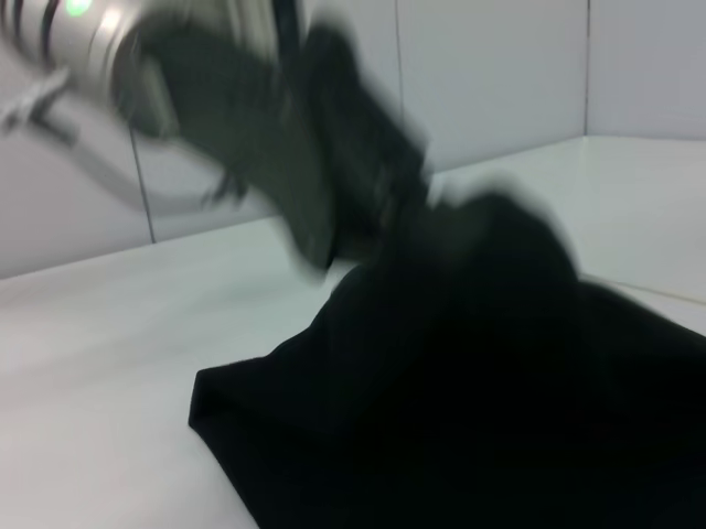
lens-to-surface at (495,110) distance: 41.0 in
the surface at (201,206) camera range: 32.0 in
measured depth of the surface at (548,39): 41.9 in
the surface at (523,101) depth value: 42.0 in
